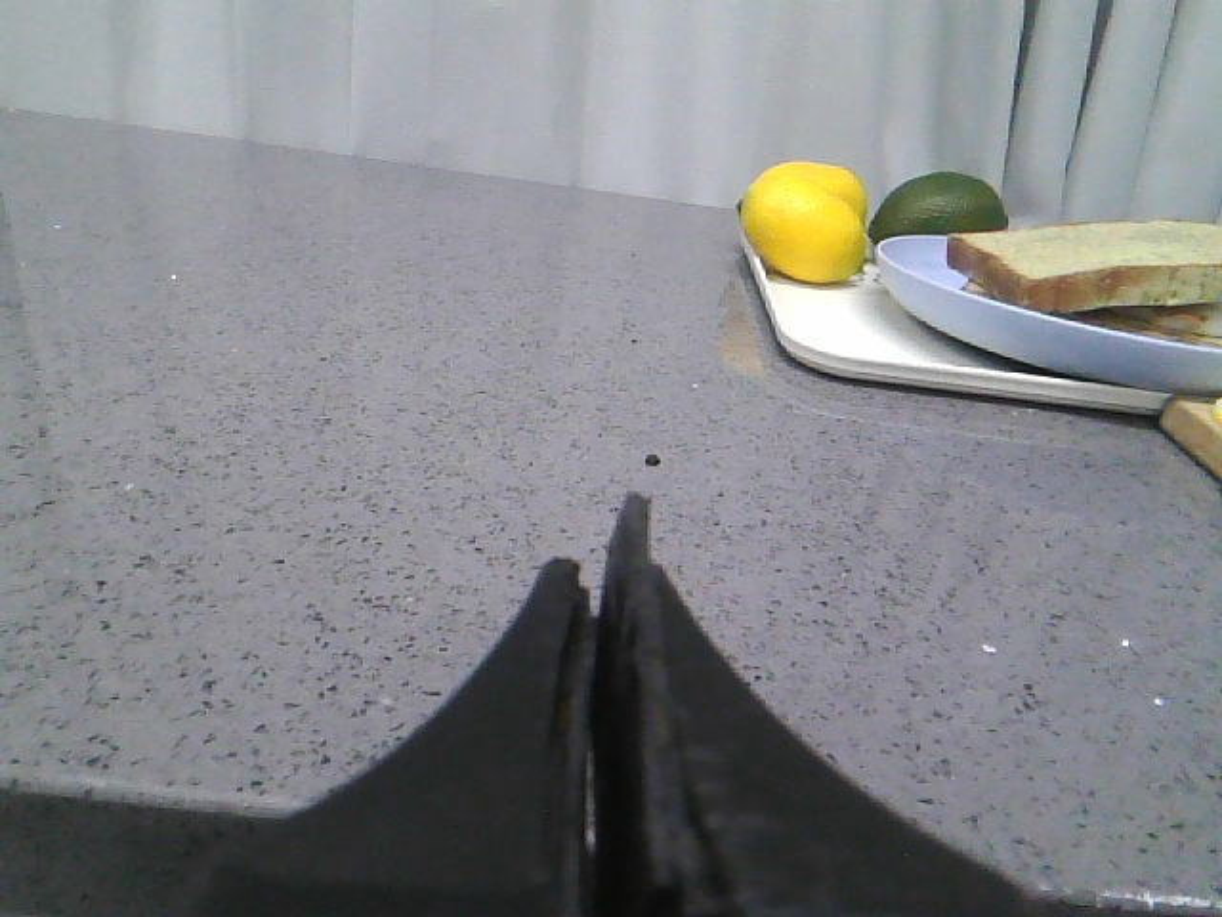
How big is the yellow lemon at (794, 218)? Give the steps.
True size ≈ 8.1 cm
Endpoints: (759, 178), (848, 278)
Size in pixels = √((848 − 759)² + (278 − 178)²) = 134 px
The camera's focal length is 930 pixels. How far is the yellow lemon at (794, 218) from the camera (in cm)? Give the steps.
Distance = focal length × true size ÷ size in pixels = 930 × 8.1 ÷ 134 = 56.2 cm
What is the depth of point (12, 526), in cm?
25.7
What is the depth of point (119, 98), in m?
0.740
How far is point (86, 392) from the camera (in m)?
0.333
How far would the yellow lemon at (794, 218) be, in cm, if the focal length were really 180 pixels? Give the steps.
Distance = focal length × true size ÷ size in pixels = 180 × 8.1 ÷ 134 = 10.9 cm
